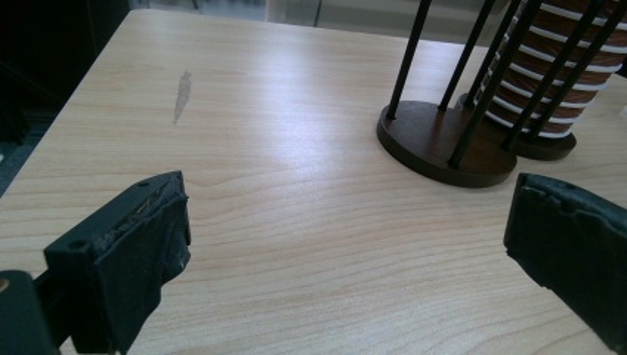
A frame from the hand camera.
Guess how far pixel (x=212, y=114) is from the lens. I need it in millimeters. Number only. 240
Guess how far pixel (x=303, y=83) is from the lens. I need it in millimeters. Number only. 313
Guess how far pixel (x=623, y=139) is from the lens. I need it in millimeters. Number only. 340
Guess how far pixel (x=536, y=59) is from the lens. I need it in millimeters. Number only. 241
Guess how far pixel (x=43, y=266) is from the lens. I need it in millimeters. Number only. 126
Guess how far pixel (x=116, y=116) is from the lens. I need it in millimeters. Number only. 218
